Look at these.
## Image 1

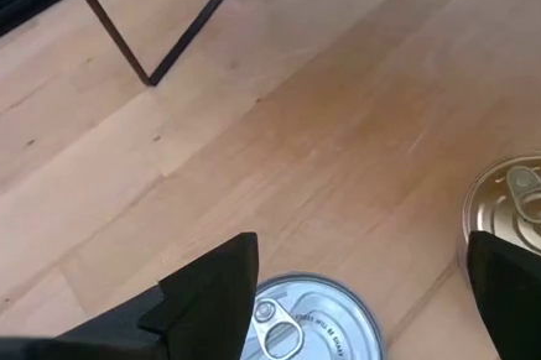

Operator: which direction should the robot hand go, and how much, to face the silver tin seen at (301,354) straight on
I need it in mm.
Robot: left 21 millimeters; down 105 millimeters
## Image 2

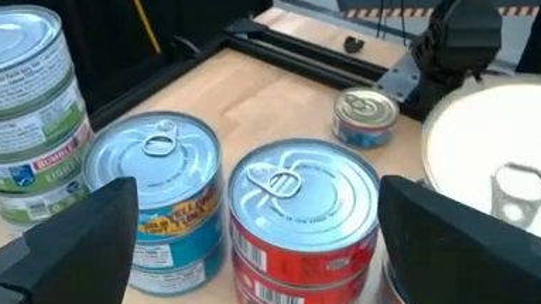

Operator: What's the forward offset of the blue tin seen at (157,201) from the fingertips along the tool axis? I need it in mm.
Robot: 132 millimeters
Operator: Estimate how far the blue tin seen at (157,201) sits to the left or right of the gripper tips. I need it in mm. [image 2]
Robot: left 40 millimeters
